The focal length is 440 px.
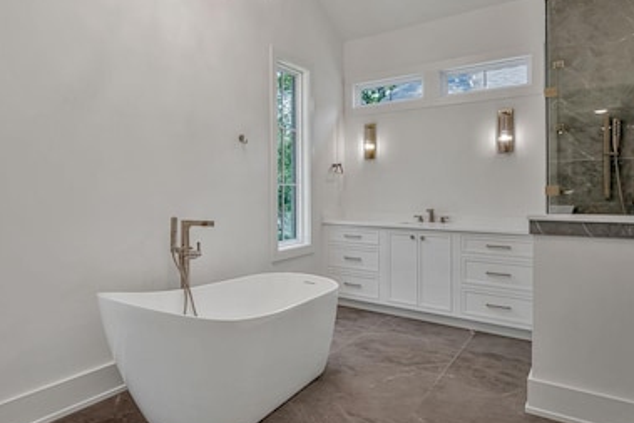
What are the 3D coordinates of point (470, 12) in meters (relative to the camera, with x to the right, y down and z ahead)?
(1.43, -1.94, 4.50)

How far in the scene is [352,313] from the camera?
15.0 feet

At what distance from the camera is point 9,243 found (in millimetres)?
1966

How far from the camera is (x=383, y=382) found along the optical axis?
118 inches

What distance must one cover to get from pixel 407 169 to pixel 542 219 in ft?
7.23

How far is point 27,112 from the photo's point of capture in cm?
201

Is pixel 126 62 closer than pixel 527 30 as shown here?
Yes

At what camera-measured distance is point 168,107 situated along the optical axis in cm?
285

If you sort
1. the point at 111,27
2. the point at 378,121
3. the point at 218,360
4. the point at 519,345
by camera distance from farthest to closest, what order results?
the point at 378,121, the point at 519,345, the point at 111,27, the point at 218,360

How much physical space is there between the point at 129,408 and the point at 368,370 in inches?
62.5

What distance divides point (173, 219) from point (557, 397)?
2.36 metres

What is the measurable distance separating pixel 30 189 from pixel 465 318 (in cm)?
360

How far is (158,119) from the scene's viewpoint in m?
2.78

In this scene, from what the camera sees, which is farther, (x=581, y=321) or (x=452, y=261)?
(x=452, y=261)

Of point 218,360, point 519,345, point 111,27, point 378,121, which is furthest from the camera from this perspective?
point 378,121

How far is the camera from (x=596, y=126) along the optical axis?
3.09 meters

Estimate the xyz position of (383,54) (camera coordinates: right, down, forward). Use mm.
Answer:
(679, -1733, 4924)

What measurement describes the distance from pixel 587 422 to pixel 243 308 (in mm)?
1996

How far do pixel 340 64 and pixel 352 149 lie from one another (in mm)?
990

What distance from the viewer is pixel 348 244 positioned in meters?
4.66

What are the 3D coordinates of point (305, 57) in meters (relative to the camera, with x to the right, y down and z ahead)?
(-0.15, -1.56, 4.39)

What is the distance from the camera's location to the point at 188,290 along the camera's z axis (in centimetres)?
262

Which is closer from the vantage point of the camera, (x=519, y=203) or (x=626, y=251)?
(x=626, y=251)
